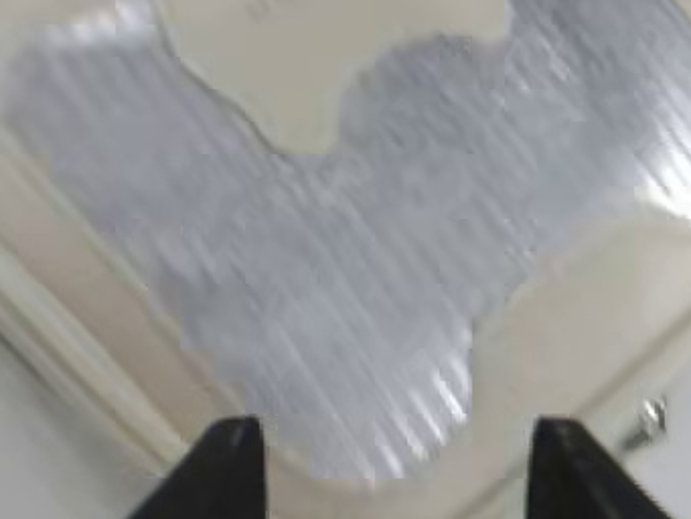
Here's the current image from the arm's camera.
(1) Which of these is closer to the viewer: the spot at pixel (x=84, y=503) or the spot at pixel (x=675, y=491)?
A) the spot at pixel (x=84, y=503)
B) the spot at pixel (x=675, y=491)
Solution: A
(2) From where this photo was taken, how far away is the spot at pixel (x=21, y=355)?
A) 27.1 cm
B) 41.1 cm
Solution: A
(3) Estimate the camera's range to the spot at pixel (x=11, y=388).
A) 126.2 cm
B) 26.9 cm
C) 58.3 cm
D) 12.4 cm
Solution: B
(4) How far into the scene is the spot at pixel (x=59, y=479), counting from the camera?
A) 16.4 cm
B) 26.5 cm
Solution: B
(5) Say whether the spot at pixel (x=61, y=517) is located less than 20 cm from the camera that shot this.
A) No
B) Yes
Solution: A
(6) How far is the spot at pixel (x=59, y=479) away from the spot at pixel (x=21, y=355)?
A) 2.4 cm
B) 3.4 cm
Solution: B
